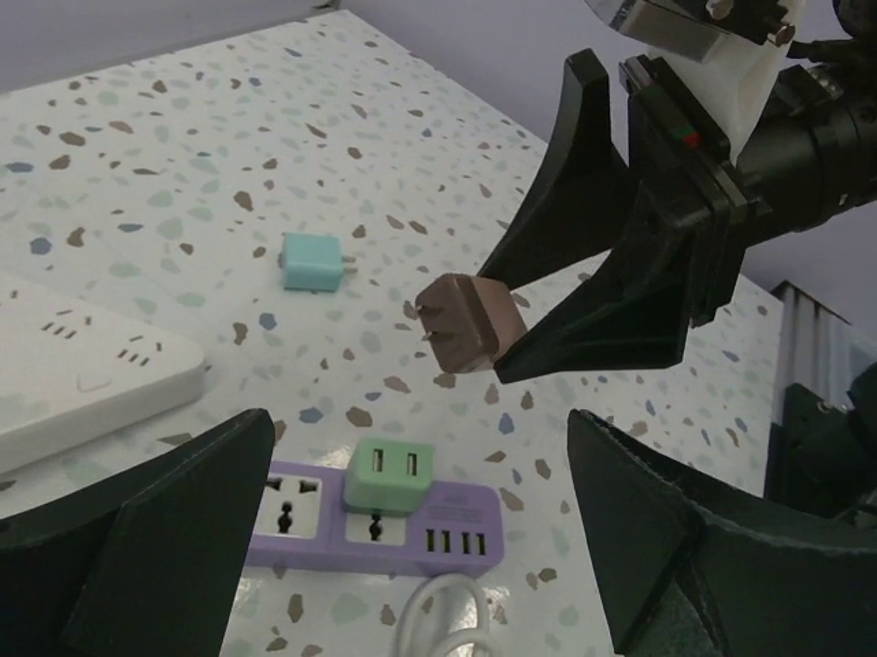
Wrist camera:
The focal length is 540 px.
If this picture were rotated 90 degrees clockwise, which of the light blue block at (311, 256) or the green plug would be further left?
(A) the light blue block (B) the green plug
B
If the green plug and the light blue block at (311, 256) were towed in a line straight toward the camera, would the green plug be in front?
(A) yes (B) no
A
With the camera turning leftward, would whatever is at the centre of the current view leave the shot later or earlier than the white power strip at (87, 372)?
(A) earlier (B) later
A
To set a block down between the light blue block at (311, 256) and the purple power strip at (458, 519) in the image, which side of the light blue block at (311, 256) should it go on, left or right?
(A) right (B) left
A
If I'm facing the camera, should I look to my right or left of the green plug to find the white power strip at (87, 372)?
(A) right (B) left
A
If a horizontal line swept up the image from its bottom edge, which would it touch first, the green plug or the light blue block at (311, 256)?
(A) the green plug (B) the light blue block
A
